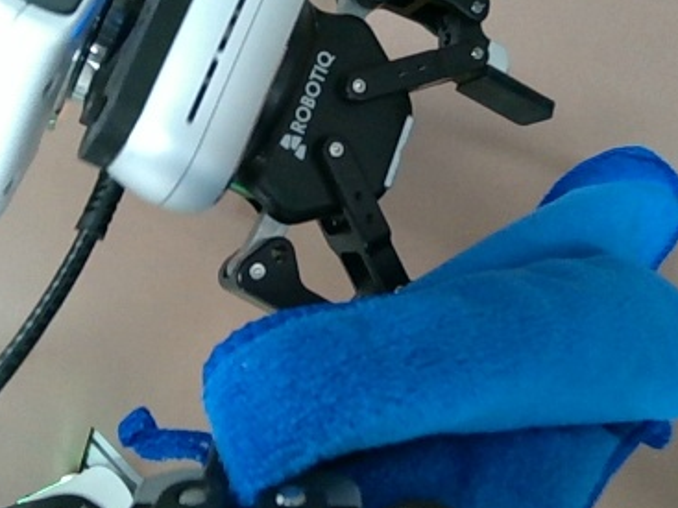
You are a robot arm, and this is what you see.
[request] From the camera's point of view, is the surface at x=281, y=67 more than 49 cm away?
[reply] No
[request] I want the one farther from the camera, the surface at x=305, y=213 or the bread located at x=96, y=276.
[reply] Not in frame
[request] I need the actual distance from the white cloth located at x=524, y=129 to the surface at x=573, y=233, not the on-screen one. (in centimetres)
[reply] Not found
[request] Locate the cloth and estimate the distance from the camera (centimetres).
[reply] x=455, y=368, 14.3 cm
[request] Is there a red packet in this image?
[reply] No
